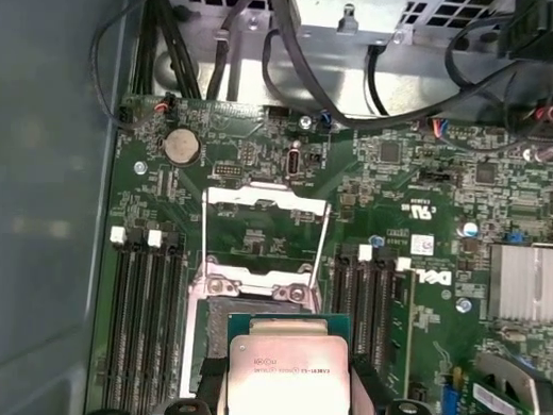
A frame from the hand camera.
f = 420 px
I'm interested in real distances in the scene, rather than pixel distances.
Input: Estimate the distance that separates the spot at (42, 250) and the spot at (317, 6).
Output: 15 cm
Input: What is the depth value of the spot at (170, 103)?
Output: 23 cm
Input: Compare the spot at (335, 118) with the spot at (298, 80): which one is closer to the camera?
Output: the spot at (335, 118)
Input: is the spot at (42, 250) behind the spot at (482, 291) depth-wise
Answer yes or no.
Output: no
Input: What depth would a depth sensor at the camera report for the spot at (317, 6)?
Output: 17 cm
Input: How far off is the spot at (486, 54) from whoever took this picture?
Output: 28 cm
